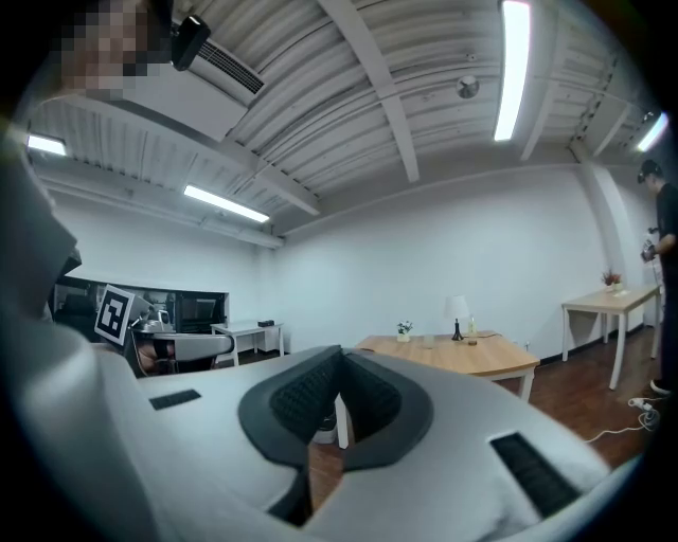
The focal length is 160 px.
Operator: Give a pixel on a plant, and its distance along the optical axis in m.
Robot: column 403, row 330, 1.05 m
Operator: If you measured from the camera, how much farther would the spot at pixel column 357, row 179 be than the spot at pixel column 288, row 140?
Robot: I'd say 0.65 m.
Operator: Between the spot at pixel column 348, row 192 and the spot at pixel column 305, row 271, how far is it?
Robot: roughly 1.28 m
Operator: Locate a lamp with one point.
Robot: column 458, row 314
